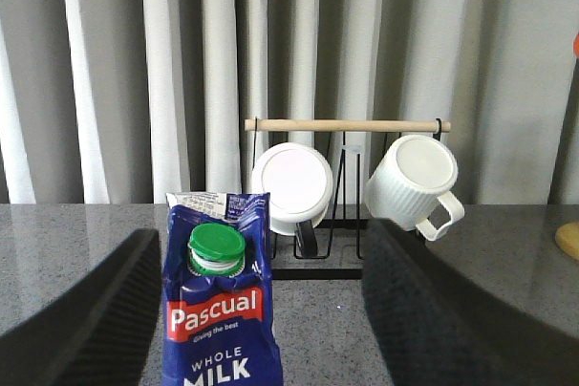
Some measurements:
would 200 millimetres of forward travel leave the gripper short of the cup at (414, 176)
Return a boolean.
true
I need to line up with the cup at (414, 176). How far sideways?
152 millimetres to the right
